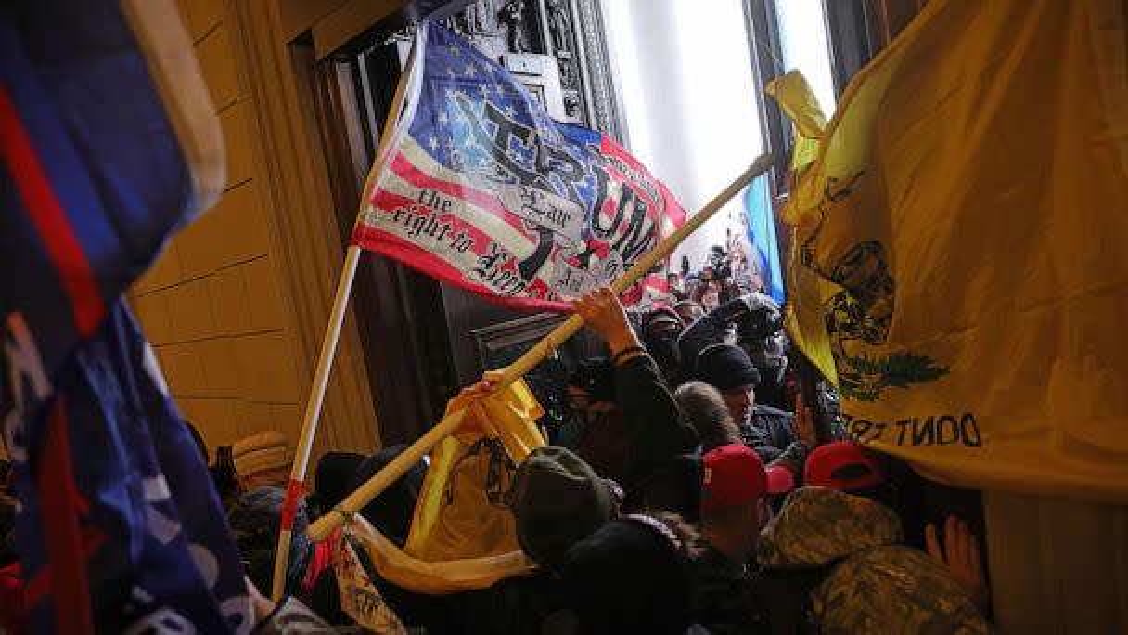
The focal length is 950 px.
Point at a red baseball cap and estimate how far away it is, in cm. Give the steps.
Position in the image: (739, 478)
Edge pixels: (704, 479), (793, 476)
Size in the image = √((793 − 704)² + (479 − 476)²) = 89 px
Actual size ≈ 23.2 cm
Depth = focal length × actual size / size in the image = 950 × 23.2 / 89 = 247.6 cm
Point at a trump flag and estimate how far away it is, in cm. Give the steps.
Position in the image: (505, 188)
Edge pixels: (390, 129), (661, 281)
Size in the image = √((661 − 390)² + (281 − 129)²) = 311 px
Actual size ≈ 107.0 cm
Depth = focal length × actual size / size in the image = 950 × 107.0 / 311 = 326.8 cm
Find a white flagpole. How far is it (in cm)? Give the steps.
Position in the image: (338, 320)
Edge pixels: (271, 598), (422, 25)
Size in the image = √((422 − 271)² + (598 − 25)²) = 593 px
Actual size ≈ 170.0 cm
Depth = focal length × actual size / size in the image = 950 × 170.0 / 593 = 272.3 cm
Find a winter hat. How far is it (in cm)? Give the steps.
Position in the image: (557, 504)
Edge pixels: (542, 565), (572, 453)
Size in the image = √((572 − 542)² + (565 − 453)²) = 116 px
Actual size ≈ 25.8 cm
Depth = focal length × actual size / size in the image = 950 × 25.8 / 116 = 211.3 cm
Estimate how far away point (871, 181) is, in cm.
206.5
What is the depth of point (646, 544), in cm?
199.2
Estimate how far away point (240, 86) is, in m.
4.005
